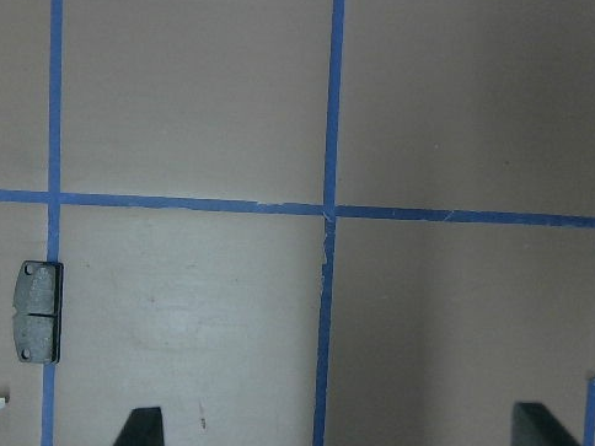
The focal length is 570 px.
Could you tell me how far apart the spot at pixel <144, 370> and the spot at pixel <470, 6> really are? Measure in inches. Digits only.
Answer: 16.7
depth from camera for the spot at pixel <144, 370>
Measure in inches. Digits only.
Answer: 19.9
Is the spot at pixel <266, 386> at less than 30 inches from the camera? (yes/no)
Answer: Yes
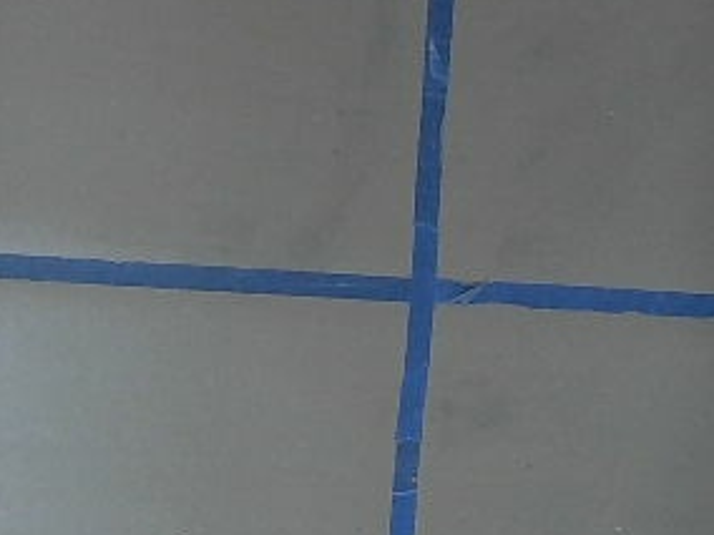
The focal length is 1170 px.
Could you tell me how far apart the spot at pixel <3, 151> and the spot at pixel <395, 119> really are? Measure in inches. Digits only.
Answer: 6.1
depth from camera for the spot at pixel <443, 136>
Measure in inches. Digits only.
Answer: 18.5
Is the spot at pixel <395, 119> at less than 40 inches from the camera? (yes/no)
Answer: Yes
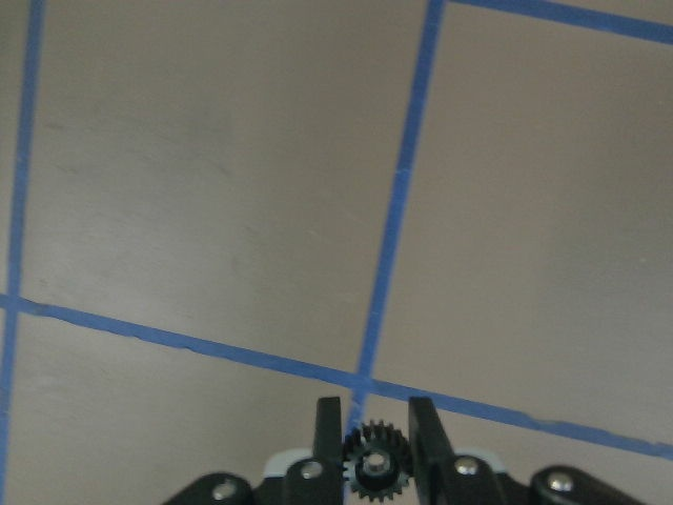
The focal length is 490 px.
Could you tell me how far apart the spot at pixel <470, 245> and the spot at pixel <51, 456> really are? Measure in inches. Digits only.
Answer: 12.7
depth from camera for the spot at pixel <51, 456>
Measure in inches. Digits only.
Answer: 13.5
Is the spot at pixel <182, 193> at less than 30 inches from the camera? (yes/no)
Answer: Yes
